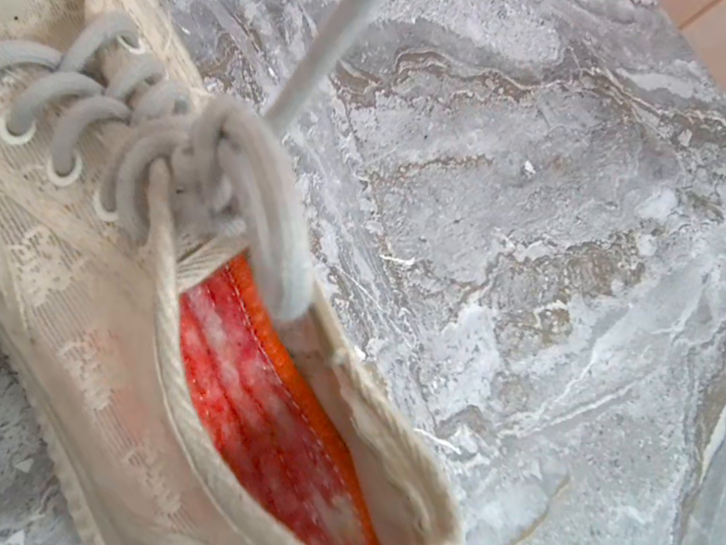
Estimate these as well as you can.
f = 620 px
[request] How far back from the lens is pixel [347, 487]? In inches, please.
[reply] Roughly 5.7in from the viewpoint.
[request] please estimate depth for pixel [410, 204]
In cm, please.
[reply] Its depth is about 27.0cm.
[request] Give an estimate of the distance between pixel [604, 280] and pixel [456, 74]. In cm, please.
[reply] My estimate is 11.7cm.
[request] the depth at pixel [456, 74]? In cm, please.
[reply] Approximately 31.3cm.
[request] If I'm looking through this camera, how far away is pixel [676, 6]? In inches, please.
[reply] I'd say 20.3in.
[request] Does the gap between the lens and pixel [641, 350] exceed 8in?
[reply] Yes
